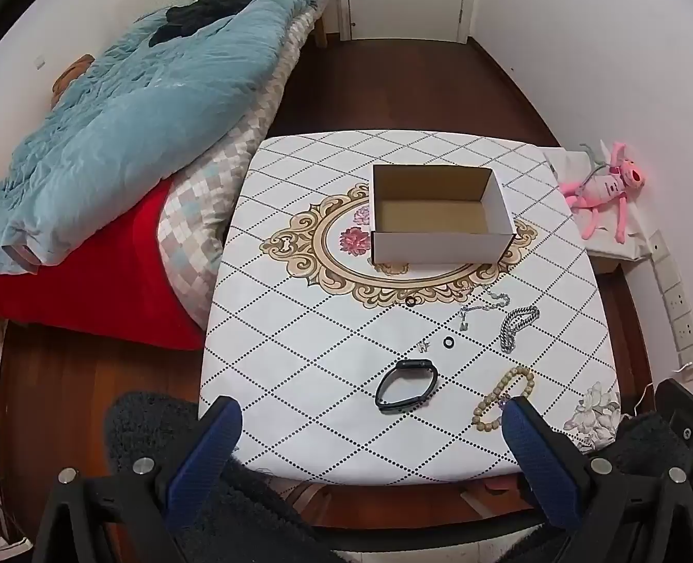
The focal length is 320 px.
Camera distance of the open empty cardboard box @ (440, 213)? In meters, please. 0.443
In this image, is the black wristband @ (406, 386) over 0.5 metres away from the camera? (yes/no) no
Checking: how far is the dark wood floor @ (409, 84) from my camera right now? In meters, please. 1.428
What's the distance to the small table @ (315, 420) from the camera position? In meters, please. 0.328
What's the straight distance from the dark wood floor @ (409, 84) over to point (523, 512)? In meters, please. 1.776
Check which of the small charm @ (423, 345) and point (445, 81) is farther from the camera. point (445, 81)
Check which of point (523, 512) and point (212, 280) is farther from the camera. point (212, 280)
